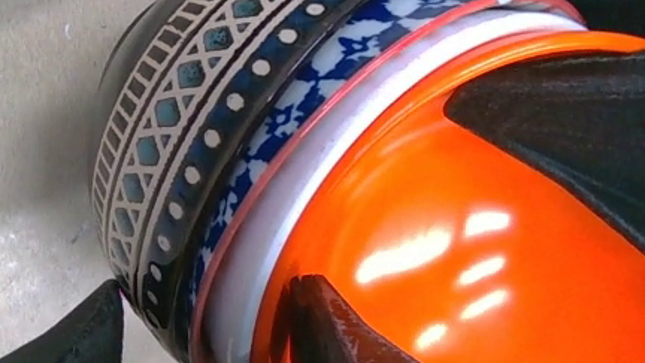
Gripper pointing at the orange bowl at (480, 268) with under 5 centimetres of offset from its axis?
no
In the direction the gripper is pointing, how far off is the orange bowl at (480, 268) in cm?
Estimated 1.6 centimetres.
